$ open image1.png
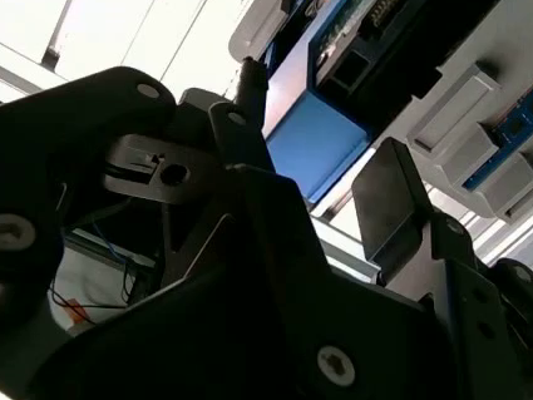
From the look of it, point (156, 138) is 10.4 centimetres from the camera.
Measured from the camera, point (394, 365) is 7.6 centimetres away.
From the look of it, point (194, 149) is 10.8 centimetres from the camera.
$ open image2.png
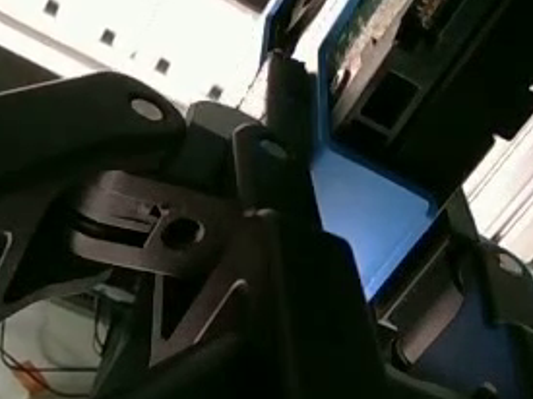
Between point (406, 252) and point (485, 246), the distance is 1.4 centimetres.
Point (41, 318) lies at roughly 156.3 centimetres from the camera.
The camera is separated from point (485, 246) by 12.9 centimetres.
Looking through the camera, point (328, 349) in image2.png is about 8.1 centimetres away.
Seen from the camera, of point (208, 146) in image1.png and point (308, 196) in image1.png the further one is point (308, 196) in image1.png.
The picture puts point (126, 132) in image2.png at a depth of 10.3 centimetres.
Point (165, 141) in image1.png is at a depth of 10.6 centimetres.
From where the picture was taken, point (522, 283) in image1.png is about 11.1 centimetres away.
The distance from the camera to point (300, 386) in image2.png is 7.5 centimetres.
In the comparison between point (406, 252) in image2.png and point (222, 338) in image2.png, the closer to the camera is point (222, 338) in image2.png.
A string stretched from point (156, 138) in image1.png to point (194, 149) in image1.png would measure 0.9 centimetres.
